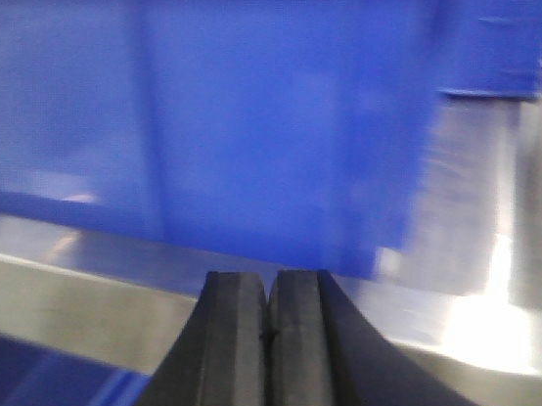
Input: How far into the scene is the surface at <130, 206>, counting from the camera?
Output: 26.6 cm.
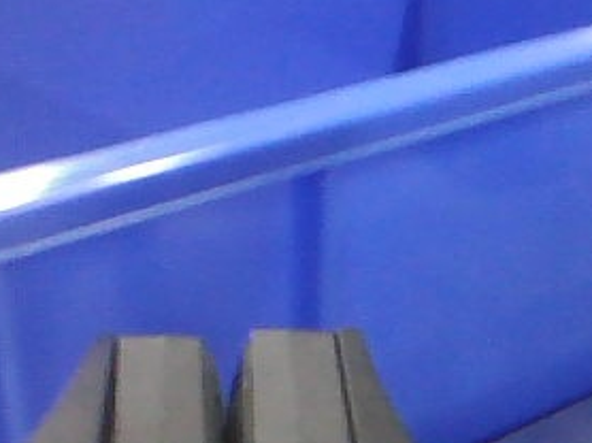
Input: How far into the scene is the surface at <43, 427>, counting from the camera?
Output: 10.0 cm.
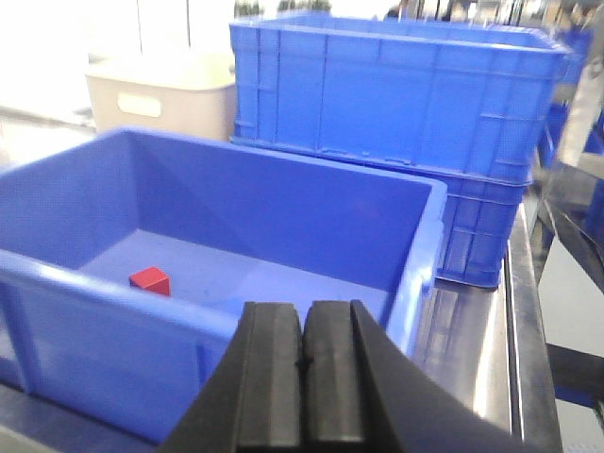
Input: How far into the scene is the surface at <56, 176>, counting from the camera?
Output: 58.0 cm.
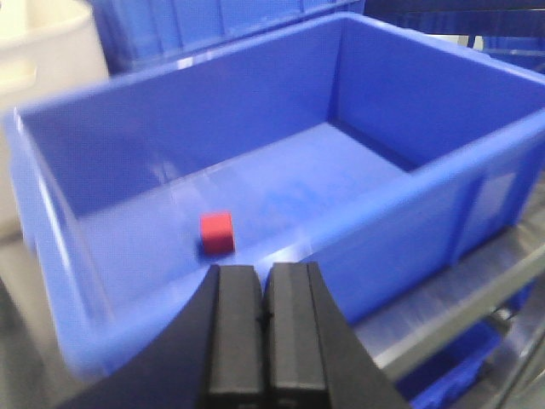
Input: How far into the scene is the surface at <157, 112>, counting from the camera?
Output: 52.9 cm.
